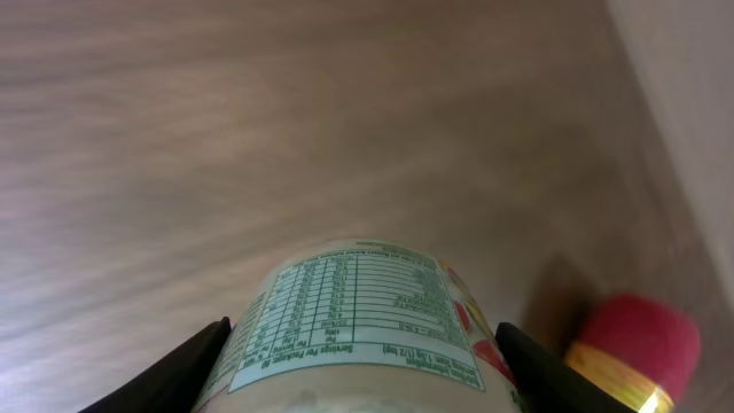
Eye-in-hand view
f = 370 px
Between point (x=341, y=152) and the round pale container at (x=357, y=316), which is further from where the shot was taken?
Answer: Point (x=341, y=152) is more distant.
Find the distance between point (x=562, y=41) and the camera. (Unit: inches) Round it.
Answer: Approximately 13 in.
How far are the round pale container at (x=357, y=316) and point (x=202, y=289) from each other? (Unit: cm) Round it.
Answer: 17 cm or so.
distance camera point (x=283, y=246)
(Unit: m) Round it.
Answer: It's 0.23 m away.
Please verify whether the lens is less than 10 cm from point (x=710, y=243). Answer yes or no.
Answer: no
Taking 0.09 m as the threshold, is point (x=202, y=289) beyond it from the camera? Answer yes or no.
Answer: yes
